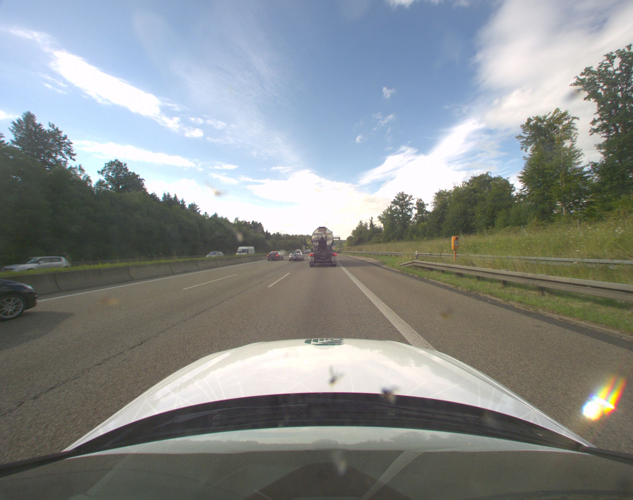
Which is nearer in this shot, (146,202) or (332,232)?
(332,232)

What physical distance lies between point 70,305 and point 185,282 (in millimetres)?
5038

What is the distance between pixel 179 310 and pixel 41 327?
2497 millimetres

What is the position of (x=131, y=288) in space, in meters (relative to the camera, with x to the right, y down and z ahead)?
(-8.23, 1.71, 10.30)

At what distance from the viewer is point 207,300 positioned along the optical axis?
24.6 ft

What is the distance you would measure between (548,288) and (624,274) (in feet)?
8.54

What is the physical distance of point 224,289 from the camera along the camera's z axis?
947cm

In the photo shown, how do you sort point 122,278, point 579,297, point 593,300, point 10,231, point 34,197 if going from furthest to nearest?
point 34,197
point 10,231
point 122,278
point 579,297
point 593,300

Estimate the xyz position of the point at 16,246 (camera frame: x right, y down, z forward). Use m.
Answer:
(-33.38, -0.21, 25.99)

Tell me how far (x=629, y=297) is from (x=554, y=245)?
9.77 meters

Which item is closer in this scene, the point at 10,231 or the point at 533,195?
the point at 10,231

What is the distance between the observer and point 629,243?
344 inches

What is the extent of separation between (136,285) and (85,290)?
1.79m

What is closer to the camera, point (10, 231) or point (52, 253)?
point (10, 231)

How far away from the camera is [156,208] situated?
48.9m

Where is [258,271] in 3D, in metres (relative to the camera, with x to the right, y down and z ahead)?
(-4.73, 1.68, 17.92)

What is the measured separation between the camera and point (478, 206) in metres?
60.3

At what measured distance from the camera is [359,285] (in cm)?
987

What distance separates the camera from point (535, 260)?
10.3 meters

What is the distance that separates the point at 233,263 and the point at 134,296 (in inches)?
770

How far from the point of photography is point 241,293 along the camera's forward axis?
874cm

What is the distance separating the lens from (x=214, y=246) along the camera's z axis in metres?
69.2

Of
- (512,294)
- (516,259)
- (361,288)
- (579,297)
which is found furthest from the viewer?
(516,259)
